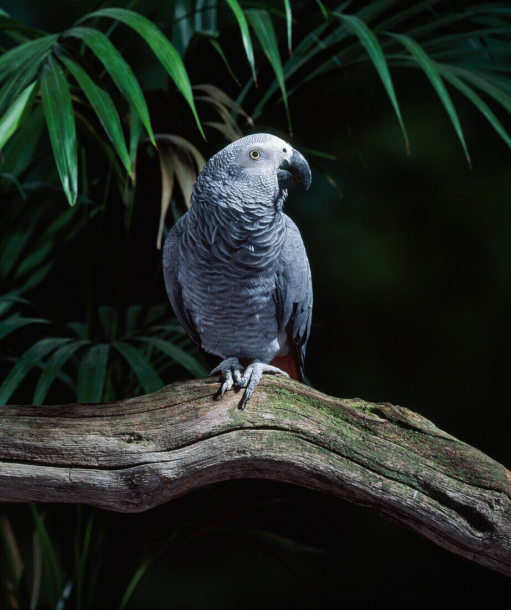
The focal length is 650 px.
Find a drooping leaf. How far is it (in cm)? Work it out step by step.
Position in the image: (60, 126)
Edge pixels: (49, 56), (72, 205)
Size in pixels = sqrt((72 - 49)**2 + (205 - 56)**2) = 151 px
True size ~ 13.9 cm
Depth = focal length * true size / size in pixels = 650 * 13.9 / 151 = 59.8 cm
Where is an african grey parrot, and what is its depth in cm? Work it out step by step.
Position in the image: (243, 265)
Edge pixels: (243, 138), (243, 407)
Size in pixels = 407 - 138 = 269 px
True size ~ 25.1 cm
Depth = focal length * true size / size in pixels = 650 * 25.1 / 269 = 60.7 cm
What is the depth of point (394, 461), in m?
0.52
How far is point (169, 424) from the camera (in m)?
0.53
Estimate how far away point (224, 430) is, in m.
0.53
